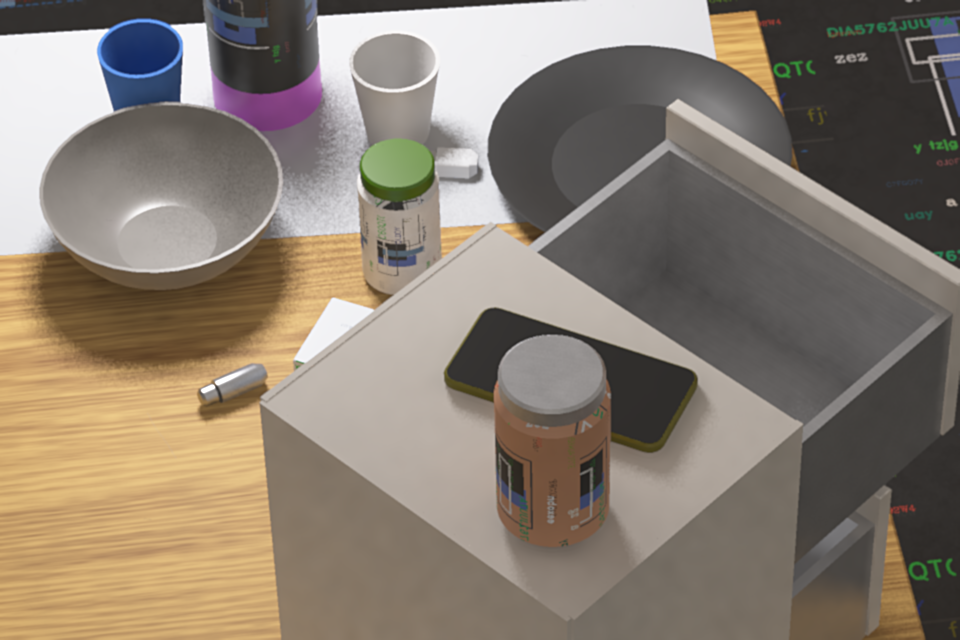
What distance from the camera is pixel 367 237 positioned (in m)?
2.754

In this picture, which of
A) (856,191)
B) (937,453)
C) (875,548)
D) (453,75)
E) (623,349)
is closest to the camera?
(623,349)

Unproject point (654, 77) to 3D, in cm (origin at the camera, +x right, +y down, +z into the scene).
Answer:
(14.0, -19.4, 293.6)

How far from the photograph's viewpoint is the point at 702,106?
114.87 inches

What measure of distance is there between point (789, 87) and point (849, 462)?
5.023 ft

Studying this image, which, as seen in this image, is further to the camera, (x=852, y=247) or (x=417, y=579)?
(x=852, y=247)

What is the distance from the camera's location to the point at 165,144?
2862 millimetres

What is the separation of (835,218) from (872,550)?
0.234 meters

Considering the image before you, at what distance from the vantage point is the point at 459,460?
7.402 ft

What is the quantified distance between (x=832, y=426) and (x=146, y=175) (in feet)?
2.435

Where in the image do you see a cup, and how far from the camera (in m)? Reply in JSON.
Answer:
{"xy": [141, 63], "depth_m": 2.906}

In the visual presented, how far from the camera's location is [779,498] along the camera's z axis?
230.0 centimetres

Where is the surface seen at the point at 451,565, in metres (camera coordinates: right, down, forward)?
(-0.017, 0.149, 2.231)

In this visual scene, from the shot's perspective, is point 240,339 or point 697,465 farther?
point 240,339

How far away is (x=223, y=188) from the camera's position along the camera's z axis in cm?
285.3

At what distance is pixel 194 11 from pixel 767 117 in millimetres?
1217

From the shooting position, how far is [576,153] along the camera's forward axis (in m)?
2.889

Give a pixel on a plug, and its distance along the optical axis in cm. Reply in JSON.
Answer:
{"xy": [455, 162], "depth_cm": 286.8}

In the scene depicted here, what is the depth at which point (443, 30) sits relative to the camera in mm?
2998
